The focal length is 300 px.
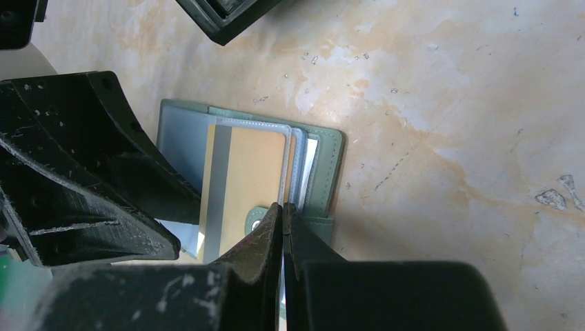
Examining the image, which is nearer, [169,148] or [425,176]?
[425,176]

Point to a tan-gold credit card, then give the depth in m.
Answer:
(245, 181), 0.165 m

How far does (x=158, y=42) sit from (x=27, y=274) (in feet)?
1.514

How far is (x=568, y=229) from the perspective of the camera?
0.310 feet

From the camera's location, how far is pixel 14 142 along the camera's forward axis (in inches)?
5.47

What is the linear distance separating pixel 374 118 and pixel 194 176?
0.418 ft

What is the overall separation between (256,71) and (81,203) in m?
0.121

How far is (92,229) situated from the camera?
164mm

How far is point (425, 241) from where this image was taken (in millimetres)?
120

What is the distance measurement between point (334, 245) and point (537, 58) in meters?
0.108

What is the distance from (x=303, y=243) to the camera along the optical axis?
0.302 feet

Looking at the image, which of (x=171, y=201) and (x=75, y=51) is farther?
(x=75, y=51)

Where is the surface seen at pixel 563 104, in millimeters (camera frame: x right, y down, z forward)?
(88, -20, 95)

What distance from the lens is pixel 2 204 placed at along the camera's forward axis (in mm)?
151

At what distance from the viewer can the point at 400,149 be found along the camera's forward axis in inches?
4.98

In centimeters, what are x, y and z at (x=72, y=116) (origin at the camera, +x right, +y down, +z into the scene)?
(-13.5, -3.1, 18.1)

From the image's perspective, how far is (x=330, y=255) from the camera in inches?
3.23
